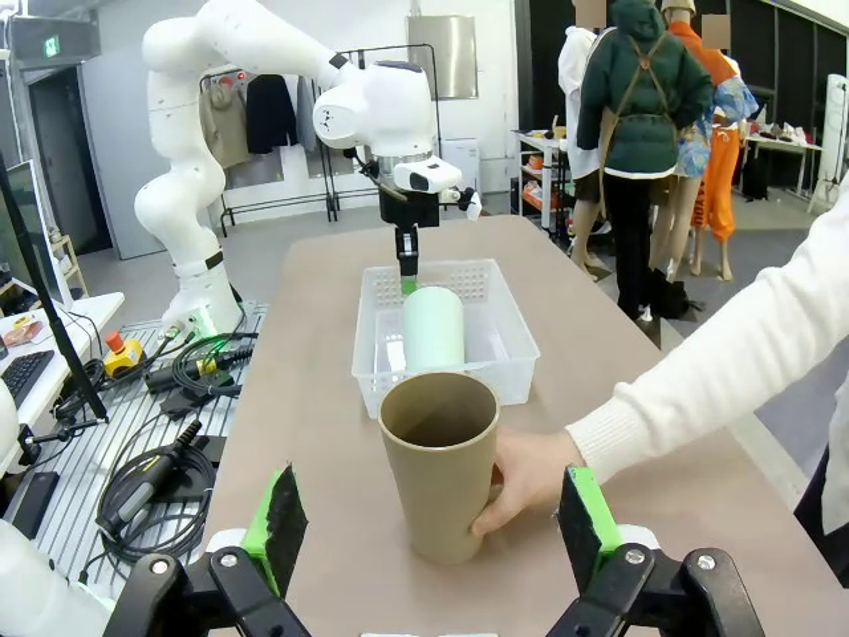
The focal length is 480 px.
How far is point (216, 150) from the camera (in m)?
3.44
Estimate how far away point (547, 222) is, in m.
3.10
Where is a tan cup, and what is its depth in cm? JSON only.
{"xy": [438, 417], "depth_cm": 38.7}
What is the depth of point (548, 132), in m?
3.25
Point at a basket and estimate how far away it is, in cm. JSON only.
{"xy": [491, 319], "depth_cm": 73.8}
